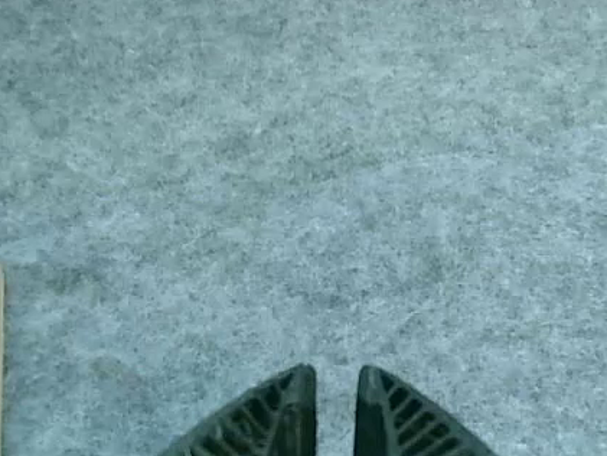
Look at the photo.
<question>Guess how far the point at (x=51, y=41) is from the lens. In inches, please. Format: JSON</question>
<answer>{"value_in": 9.0}</answer>
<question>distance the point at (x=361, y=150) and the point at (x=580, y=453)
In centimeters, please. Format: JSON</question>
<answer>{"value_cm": 10.6}</answer>
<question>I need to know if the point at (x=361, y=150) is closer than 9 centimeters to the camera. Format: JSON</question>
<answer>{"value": false}</answer>
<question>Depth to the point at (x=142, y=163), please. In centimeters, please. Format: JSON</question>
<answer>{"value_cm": 20.3}</answer>
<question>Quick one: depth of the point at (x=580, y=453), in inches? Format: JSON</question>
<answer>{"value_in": 6.1}</answer>
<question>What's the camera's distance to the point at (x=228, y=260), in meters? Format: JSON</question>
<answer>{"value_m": 0.186}</answer>
